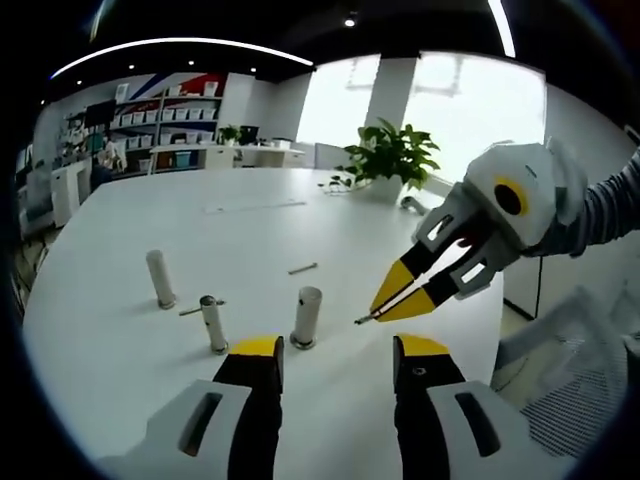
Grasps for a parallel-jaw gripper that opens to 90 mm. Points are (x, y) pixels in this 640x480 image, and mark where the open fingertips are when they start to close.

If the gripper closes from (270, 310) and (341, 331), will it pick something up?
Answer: Yes

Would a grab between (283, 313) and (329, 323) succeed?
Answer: Yes

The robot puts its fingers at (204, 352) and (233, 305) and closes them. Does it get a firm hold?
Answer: Yes

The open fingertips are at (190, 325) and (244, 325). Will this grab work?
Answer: Yes

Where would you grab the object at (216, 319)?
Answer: [[198, 308], [232, 347]]

